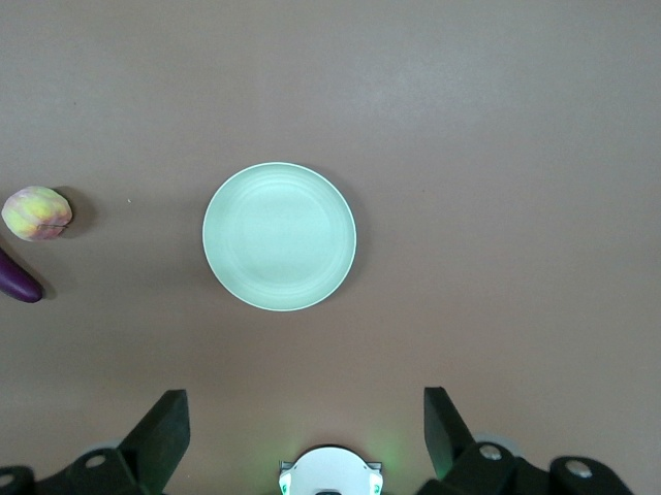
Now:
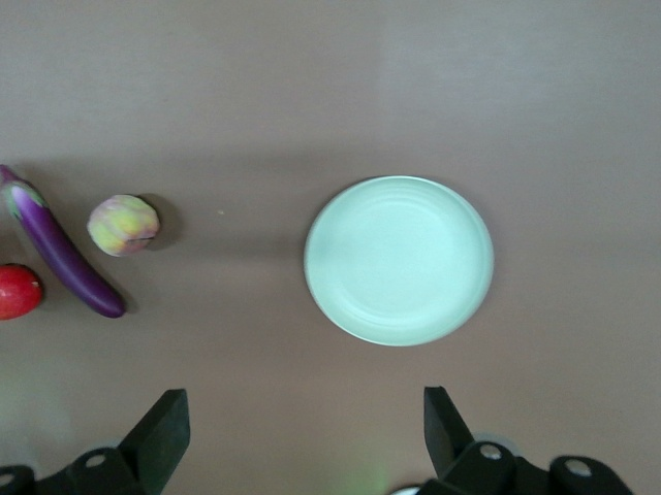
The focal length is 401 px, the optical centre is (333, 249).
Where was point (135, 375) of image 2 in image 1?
[54, 359]
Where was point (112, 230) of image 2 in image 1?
[23, 215]
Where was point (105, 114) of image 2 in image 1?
[19, 115]
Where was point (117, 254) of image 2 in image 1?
[29, 238]
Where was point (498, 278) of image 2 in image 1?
[368, 249]
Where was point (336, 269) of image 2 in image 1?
[231, 247]
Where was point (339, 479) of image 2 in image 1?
[251, 446]
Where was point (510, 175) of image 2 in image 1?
[368, 162]
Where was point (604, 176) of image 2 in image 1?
[440, 161]
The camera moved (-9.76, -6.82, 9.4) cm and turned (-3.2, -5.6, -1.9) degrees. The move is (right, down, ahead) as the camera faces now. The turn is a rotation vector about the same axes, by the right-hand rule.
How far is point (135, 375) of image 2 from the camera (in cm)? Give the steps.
Same point in image 1: (54, 359)
Lens distortion: small
Without the rotation = (54, 359) rotated by (3.2, 5.6, 1.9) degrees = (109, 322)
Shift in y = 322 - 375 = -53 px
Pixels from centre = 322 - 249 = 73 px
Depth = (focal length × move down - pixels from centre × move ahead) / shift = (401 × (-6.82) - 73 × 9.4) / (-53) = (-2734.82 - 686.2) / (-53) = -3421.02 / (-53) = 64.5 cm
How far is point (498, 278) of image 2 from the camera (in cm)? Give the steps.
Same point in image 1: (368, 249)
Lens distortion: small
Without the rotation = (368, 249) rotated by (3.2, 5.6, 1.9) degrees = (408, 228)
Shift in x = 408 - 498 = -90 px
Pixels from centre = 408 - 333 = 75 px
Depth = (focal length × move right - pixels from centre × move ahead) / shift = (401 × (-9.76) - 75 × 9.4) / (-90) = (-3913.76 - 705) / (-90) = -4618.76 / (-90) = 51.3 cm
